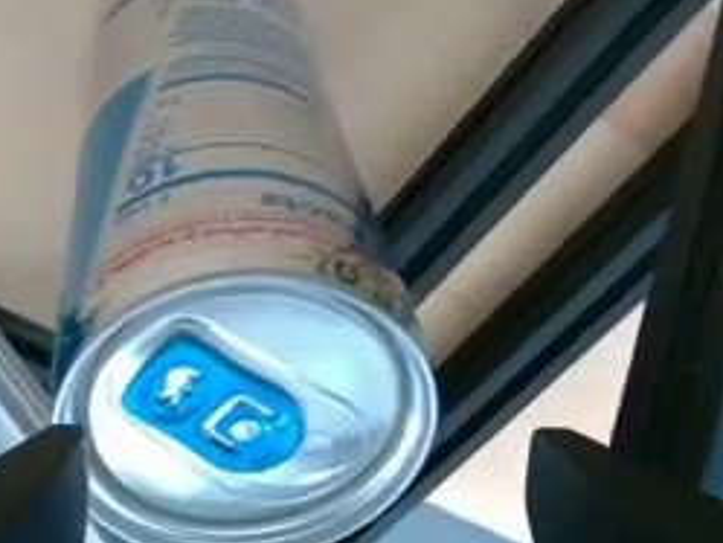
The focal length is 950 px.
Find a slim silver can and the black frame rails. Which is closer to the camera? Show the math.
Slim silver can: pixel (213, 187), depth ≈ 13.3 cm
Black frame rails: pixel (561, 71), depth ≈ 22.4 cm
Comparison: 13.3 < 22.4
Answer: slim silver can
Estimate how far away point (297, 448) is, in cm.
13.2
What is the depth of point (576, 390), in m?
0.294
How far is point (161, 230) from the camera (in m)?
0.129
